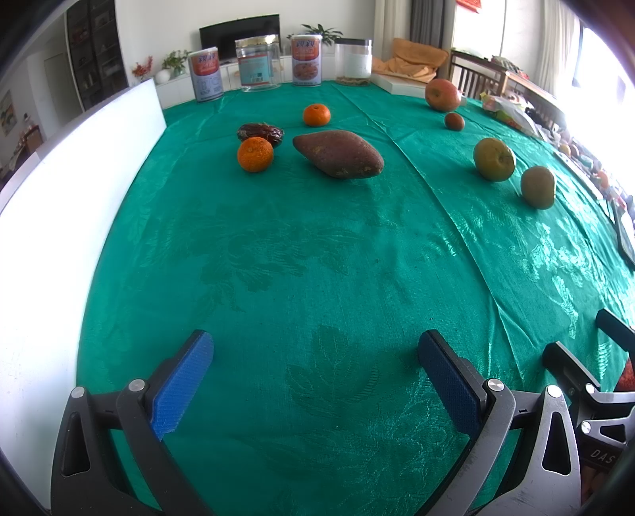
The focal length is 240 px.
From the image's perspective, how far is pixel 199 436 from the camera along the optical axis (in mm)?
83

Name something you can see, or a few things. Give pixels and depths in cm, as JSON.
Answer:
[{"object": "green patterned cloth", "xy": [318, 257], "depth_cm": 14.4}, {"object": "long reddish-brown sweet potato", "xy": [338, 153], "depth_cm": 16.7}, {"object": "dark wrinkled date", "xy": [261, 132], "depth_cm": 19.8}]

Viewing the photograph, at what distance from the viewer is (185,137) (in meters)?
0.272

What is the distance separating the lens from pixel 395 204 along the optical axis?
0.568 ft

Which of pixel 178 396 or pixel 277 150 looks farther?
pixel 277 150

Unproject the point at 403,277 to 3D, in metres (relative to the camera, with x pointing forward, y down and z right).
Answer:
(0.134, 0.008, 0.051)

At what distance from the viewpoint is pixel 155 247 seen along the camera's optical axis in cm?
15.2

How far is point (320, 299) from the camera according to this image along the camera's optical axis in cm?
12.8

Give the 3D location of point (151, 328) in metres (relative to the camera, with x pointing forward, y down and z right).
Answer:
(0.115, 0.037, -0.094)

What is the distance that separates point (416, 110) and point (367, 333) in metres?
0.391

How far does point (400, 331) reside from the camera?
115 millimetres

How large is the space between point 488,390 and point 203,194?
0.729ft

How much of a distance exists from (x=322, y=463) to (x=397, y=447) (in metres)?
0.033

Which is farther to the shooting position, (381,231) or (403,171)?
(403,171)

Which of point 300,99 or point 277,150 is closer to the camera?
point 277,150

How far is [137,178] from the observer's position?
0.709 feet

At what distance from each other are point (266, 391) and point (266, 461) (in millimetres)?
34

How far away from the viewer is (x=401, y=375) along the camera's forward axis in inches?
3.99
